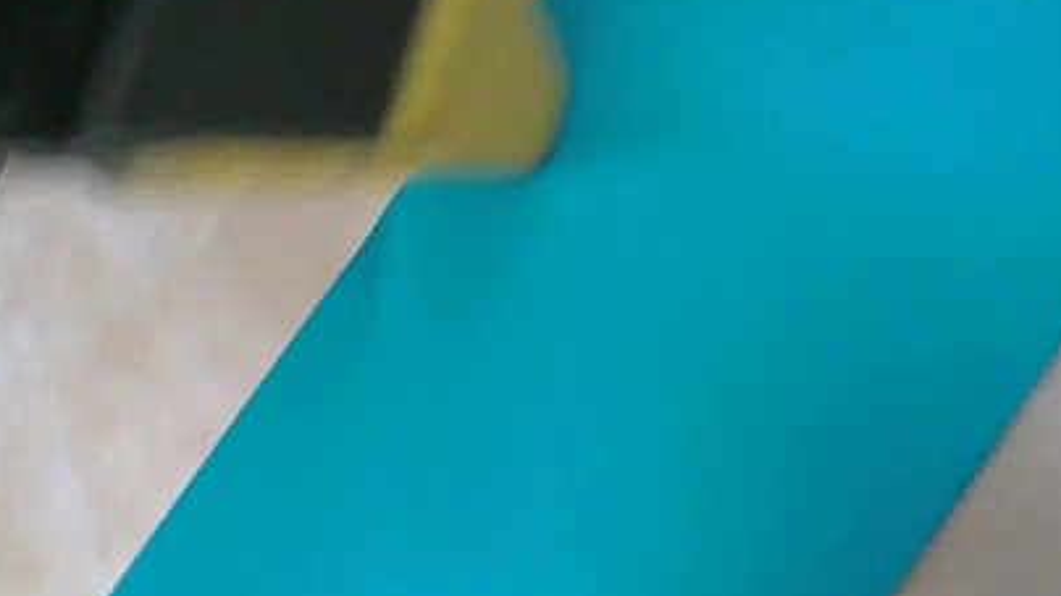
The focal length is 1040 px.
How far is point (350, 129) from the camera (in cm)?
12.6
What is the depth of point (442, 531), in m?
0.17
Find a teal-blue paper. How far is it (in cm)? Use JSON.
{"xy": [607, 450], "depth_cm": 16.6}
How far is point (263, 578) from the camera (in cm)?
17.9
